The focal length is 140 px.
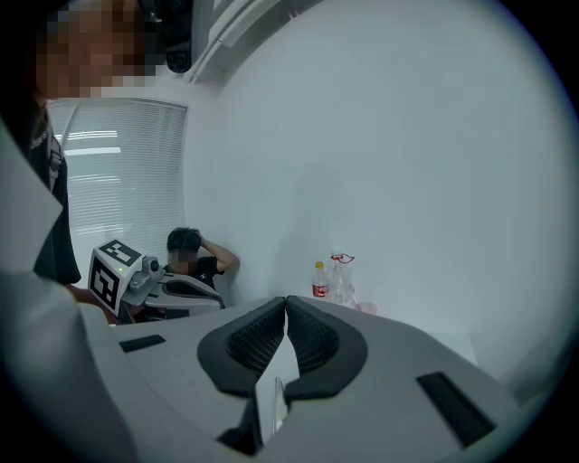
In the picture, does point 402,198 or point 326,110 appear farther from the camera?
point 326,110

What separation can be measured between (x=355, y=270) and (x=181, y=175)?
4.735 ft

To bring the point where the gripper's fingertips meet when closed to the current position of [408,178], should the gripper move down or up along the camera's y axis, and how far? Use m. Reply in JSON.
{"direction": "up", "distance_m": 0.197}

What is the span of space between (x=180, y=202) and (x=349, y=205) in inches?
50.52

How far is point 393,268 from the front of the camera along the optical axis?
1.159 ft

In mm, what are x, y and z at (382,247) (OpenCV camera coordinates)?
(296, 56, 373)

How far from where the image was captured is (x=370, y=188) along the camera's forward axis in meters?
0.38

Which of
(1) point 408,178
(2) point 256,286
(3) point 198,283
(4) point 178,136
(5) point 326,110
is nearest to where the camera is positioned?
(3) point 198,283

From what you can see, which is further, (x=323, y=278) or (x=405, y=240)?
(x=323, y=278)

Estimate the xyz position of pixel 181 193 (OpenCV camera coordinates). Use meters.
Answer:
(-0.927, -0.313, 1.006)

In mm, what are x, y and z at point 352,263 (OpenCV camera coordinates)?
(227, 119, 440)

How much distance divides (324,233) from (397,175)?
1.009 feet

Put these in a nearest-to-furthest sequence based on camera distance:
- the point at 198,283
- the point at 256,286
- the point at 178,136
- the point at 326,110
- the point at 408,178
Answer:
the point at 198,283, the point at 408,178, the point at 326,110, the point at 256,286, the point at 178,136

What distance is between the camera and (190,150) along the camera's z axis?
3.277ft

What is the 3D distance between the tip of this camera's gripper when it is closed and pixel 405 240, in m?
0.42

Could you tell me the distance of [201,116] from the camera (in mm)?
1000

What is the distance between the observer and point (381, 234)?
1.219 ft

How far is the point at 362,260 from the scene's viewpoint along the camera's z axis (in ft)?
1.37

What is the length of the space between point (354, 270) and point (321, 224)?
20.4 cm

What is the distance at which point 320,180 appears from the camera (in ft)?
1.58

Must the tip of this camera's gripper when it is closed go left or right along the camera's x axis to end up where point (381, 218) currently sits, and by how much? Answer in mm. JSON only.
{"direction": "right", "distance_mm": 293}

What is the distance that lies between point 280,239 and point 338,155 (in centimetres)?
40.9

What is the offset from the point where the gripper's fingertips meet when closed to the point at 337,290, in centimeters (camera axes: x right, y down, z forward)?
(20.2, 18.2, 37.3)

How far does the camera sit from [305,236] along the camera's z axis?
1.766 ft

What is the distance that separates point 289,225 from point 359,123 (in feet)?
1.51

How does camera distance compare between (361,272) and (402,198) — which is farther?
(361,272)

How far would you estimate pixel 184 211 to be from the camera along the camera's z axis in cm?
102.9
